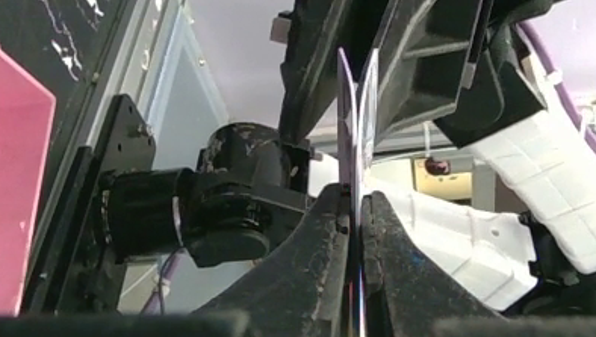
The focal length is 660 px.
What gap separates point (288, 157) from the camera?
461 millimetres

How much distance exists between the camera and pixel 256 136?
1.513 ft

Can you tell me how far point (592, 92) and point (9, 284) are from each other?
692 millimetres

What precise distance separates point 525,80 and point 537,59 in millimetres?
43

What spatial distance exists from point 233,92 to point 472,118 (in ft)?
1.594

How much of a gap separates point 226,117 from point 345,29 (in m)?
0.619

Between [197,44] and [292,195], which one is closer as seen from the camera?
[292,195]

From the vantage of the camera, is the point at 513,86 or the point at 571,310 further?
the point at 571,310

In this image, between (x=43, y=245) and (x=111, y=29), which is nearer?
(x=43, y=245)

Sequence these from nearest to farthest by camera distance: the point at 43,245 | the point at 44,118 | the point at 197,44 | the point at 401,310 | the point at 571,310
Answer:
the point at 401,310 < the point at 44,118 < the point at 43,245 < the point at 571,310 < the point at 197,44

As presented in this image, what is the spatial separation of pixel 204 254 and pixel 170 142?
0.208 m

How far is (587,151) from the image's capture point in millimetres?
394

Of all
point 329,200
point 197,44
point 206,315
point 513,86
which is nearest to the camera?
point 206,315

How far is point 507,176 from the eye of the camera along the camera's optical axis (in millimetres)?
399

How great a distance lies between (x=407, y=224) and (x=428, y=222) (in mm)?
17

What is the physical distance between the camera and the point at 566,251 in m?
0.461

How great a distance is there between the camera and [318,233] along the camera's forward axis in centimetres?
11.1

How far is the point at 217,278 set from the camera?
2.365ft

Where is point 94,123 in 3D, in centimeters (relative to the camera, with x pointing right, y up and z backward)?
(-14.9, 3.4, -50.1)

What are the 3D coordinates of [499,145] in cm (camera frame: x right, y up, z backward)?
(11.8, 1.3, -37.2)

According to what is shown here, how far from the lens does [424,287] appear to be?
0.285 ft

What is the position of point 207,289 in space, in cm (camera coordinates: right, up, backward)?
(-8.9, -12.2, -69.0)

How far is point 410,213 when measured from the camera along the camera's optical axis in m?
0.474
